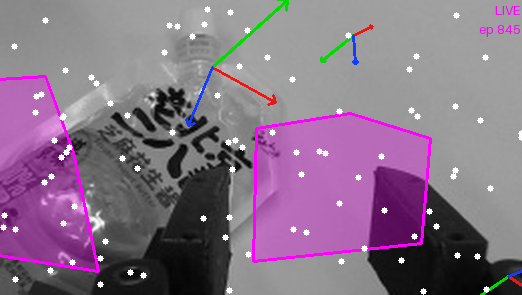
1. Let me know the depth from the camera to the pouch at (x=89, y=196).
6.5 inches.
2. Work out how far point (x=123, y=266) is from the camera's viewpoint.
2.8 inches.
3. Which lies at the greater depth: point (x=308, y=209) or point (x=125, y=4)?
Point (x=125, y=4).
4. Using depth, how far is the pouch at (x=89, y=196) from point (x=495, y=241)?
6.9 inches.
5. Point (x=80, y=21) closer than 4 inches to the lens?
No.
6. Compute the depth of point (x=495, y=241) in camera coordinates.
7.6 inches.
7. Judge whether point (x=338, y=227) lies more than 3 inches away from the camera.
Yes.
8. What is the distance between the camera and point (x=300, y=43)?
9.5 inches.
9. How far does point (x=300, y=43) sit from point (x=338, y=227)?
4.2 inches.
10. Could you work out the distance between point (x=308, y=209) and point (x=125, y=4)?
5.9 inches.
